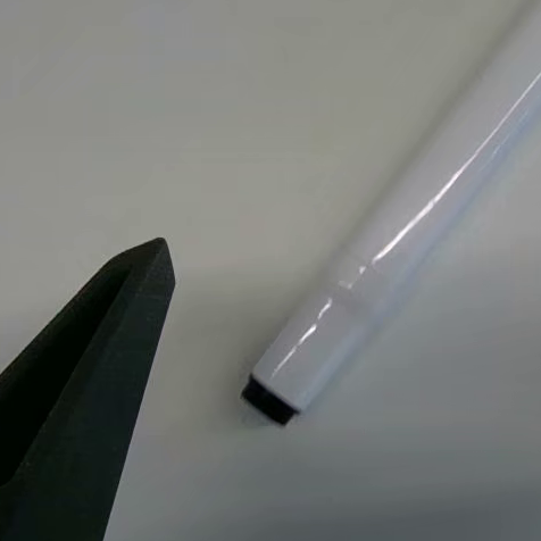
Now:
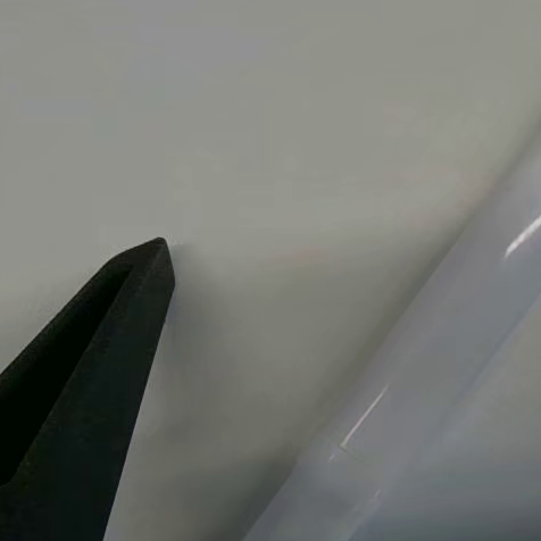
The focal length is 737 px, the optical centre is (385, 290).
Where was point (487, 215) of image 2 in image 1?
[470, 92]
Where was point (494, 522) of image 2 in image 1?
[472, 335]
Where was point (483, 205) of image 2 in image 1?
[467, 85]
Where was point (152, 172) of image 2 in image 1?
[199, 56]
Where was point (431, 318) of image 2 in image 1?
[425, 170]
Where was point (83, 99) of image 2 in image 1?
out of view
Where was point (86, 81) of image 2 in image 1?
out of view
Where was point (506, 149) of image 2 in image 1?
[485, 44]
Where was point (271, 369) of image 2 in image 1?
[295, 215]
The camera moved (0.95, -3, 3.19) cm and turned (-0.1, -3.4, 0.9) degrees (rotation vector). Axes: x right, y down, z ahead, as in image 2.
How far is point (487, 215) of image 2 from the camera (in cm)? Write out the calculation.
In image 1: (470, 92)
Lens distortion: small
Corrected for the turn = (470, 92) rotated by (0.1, 3.4, -0.9) degrees = (512, 87)
Shift in y = 87 − 215 = -128 px
Pixels from centre = 87 − 290 = -203 px
Depth = (focal length × move down − pixels from centre × move ahead) / shift = (737 × (-3) − (-203) × 3.19) / (-128) = (-2211 − (-647.57)) / (-128) = -1563.43 / (-128) = 12.2 cm
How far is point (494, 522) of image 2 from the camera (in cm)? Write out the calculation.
In image 1: (472, 335)
Lens distortion: small
Corrected for the turn = (472, 335) rotated by (0.1, 3.4, -0.9) degrees = (517, 332)
Shift in y = 332 − 522 = -190 px
Pixels from centre = 332 − 290 = 42 px
Depth = (focal length × move down − pixels from centre × move ahead) / shift = (737 × (-3) − 42 × 3.19) / (-190) = (-2211 − 133.98) / (-190) = -2344.98 / (-190) = 12.3 cm
